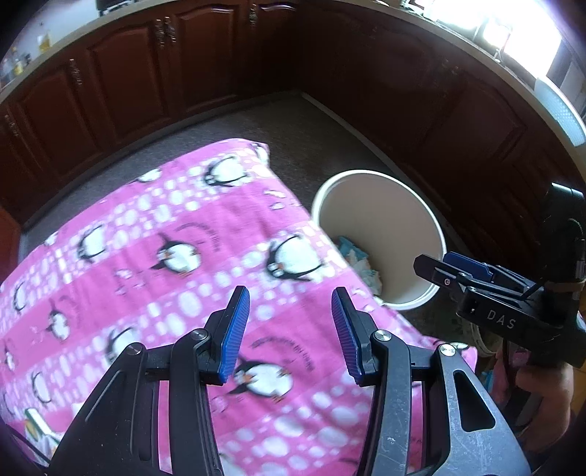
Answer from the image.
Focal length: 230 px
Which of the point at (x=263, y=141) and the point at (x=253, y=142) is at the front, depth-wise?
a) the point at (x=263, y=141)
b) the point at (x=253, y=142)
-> b
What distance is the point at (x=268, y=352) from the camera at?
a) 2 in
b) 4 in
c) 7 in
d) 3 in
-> c
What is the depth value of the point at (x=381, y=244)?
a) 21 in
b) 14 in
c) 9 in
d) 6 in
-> a
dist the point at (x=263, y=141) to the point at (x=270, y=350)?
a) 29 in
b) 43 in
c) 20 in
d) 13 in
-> b
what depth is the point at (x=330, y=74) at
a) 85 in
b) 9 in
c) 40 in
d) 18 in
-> c
